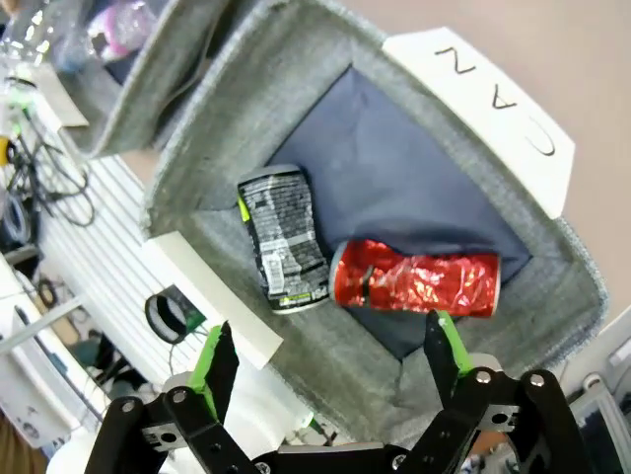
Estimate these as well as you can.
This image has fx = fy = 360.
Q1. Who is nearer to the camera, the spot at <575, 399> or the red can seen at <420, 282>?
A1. The red can seen at <420, 282>.

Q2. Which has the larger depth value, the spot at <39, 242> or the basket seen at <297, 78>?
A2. The spot at <39, 242>.

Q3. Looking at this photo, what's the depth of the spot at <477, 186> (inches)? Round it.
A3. 10 in.

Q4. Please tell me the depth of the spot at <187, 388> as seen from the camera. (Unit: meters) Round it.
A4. 0.10 m.

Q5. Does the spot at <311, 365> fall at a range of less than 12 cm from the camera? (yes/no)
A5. No.

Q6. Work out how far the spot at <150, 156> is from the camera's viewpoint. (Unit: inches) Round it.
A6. 14 in.

